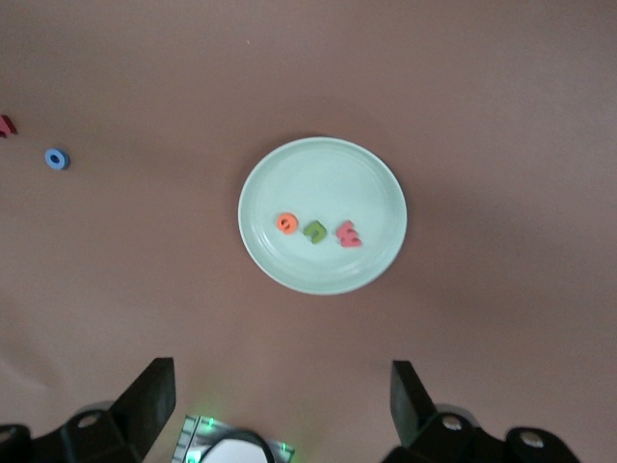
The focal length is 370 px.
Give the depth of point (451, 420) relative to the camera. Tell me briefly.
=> Estimated at 10.4cm.
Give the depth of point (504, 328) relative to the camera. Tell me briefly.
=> Estimated at 50.9cm.
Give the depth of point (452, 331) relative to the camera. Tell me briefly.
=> Estimated at 51.8cm.
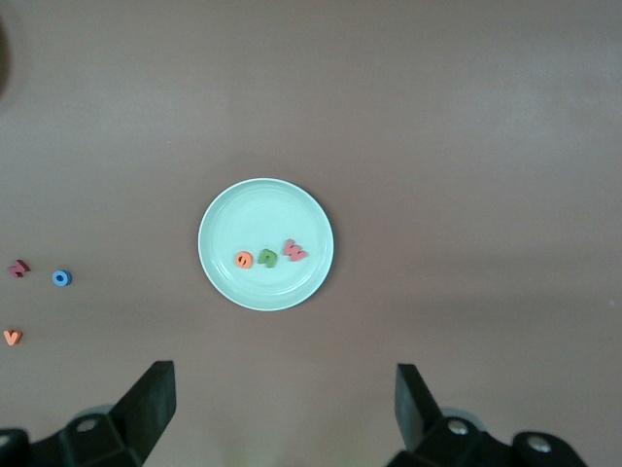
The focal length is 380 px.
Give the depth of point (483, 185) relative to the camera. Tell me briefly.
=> Estimated at 54.9cm.
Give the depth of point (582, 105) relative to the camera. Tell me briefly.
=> Estimated at 52.5cm.
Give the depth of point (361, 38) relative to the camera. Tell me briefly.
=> Estimated at 51.9cm.
